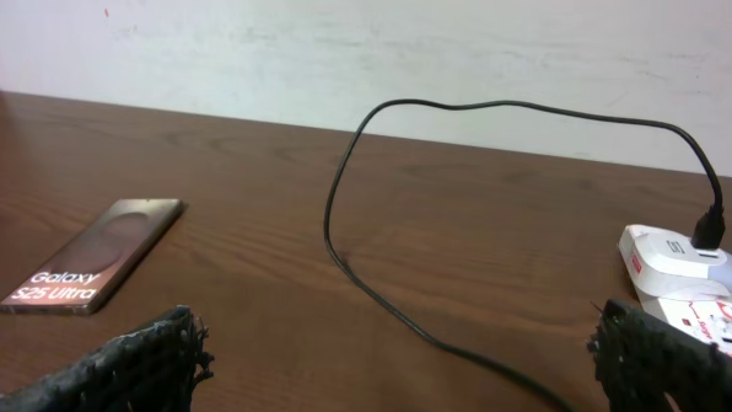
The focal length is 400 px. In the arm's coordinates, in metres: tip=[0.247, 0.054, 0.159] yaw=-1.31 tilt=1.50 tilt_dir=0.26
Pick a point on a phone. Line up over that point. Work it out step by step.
Phone: pixel (71, 285)
Where the gripper would land: below the image
Error right in the image ~ -0.263 m
Error up in the image ~ 0.180 m
Image right, in the arm's axes = (cos(yaw), sin(yaw)) = (cos(-1.31), sin(-1.31)) = (0.258, -0.966)
Image up, in the arm's axes = (-sin(yaw), cos(yaw)) = (0.966, 0.258)
Move = error right * image right + error up * image up = -0.263 * (0.258, -0.966) + 0.180 * (0.966, 0.258) = (0.106, 0.300) m
New position = tip + move = (0.247, 0.054) + (0.106, 0.300) = (0.353, 0.354) m
Distance to move = sqrt(0.106**2 + 0.300**2) = 0.318 m
Lined up already (within 0.02 m)? 0.318 >= 0.02, so no
